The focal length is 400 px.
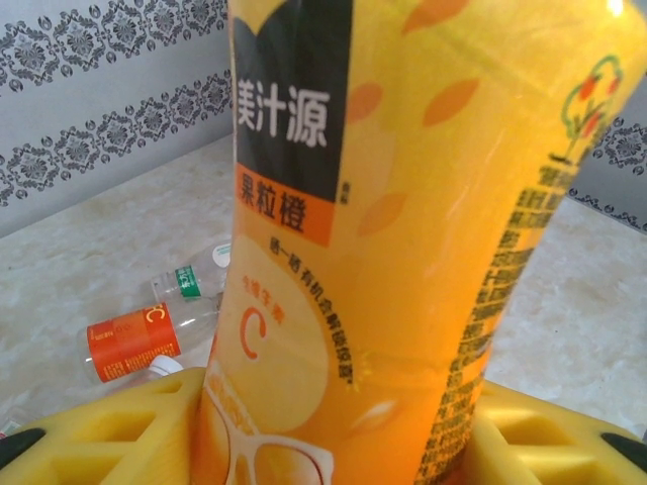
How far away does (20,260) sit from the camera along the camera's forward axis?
1.684ft

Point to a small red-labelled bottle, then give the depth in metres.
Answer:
(131, 341), 0.378 metres

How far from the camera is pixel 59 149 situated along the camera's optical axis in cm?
54.3

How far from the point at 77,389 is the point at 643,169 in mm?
805

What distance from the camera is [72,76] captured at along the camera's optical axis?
50.9 cm

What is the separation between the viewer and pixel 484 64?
4.1 cm

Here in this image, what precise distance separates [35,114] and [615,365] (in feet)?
2.46

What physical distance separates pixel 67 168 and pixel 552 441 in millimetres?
653

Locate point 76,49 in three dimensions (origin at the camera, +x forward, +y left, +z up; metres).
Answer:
(0.496, 0.304, 0.249)

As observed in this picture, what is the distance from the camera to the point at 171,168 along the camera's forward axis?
0.65 m

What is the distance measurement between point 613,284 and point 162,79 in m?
0.69

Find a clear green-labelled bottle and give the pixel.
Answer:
(192,282)

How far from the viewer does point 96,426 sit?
0.07 metres

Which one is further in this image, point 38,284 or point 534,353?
point 38,284

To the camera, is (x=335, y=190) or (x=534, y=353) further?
(x=534, y=353)

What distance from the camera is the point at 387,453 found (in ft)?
0.19

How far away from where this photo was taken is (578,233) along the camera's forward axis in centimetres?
56.6

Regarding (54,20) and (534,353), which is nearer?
(534,353)

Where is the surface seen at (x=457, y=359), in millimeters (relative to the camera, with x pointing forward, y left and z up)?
(56, -20, -16)
